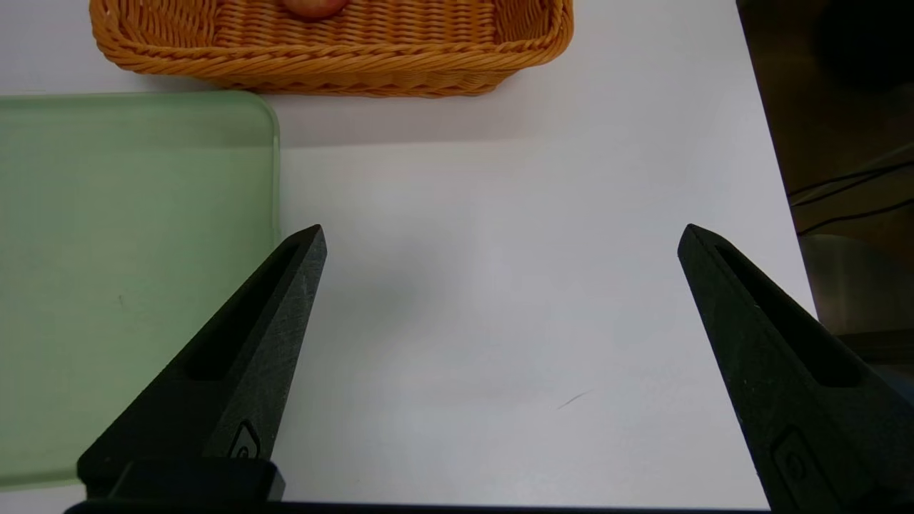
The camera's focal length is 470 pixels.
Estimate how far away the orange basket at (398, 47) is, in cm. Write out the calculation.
True size ≈ 28.6 cm
Opposite edges: (100, 48), (564, 48)
Apparent size = 564 - 100 = 464 px
Distance from the camera = focal length × true size / apparent size = 470 × 28.6 / 464 = 29.0 cm
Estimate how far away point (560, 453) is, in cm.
31.9
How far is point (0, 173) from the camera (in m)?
0.34
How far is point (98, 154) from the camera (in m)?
0.35
